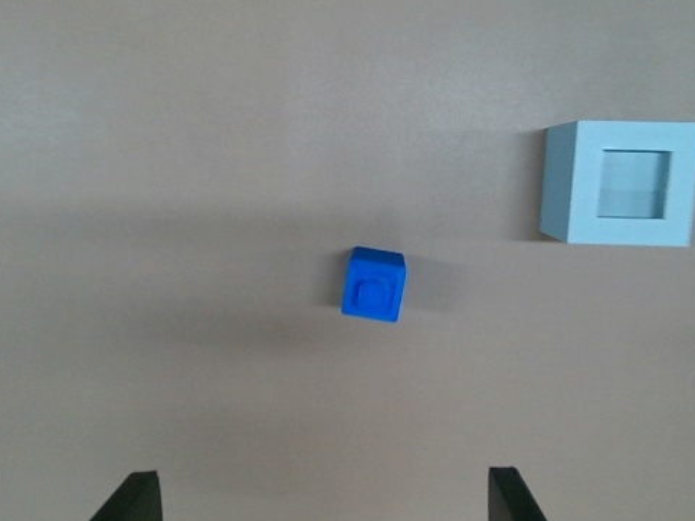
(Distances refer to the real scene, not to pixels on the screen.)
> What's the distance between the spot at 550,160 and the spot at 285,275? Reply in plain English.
The spot at 550,160 and the spot at 285,275 are 9.9 inches apart.
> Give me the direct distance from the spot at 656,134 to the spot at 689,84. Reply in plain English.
In the real scene, the spot at 656,134 and the spot at 689,84 are separated by 4.3 inches, point to point.
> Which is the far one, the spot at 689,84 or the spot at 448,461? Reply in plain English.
Of the spot at 689,84 and the spot at 448,461, the one with the larger depth is the spot at 448,461.
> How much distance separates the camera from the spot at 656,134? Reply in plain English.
The distance from the camera to the spot at 656,134 is 15.4 inches.
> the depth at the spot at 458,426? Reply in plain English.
In camera coordinates, the spot at 458,426 has a depth of 20.6 inches.
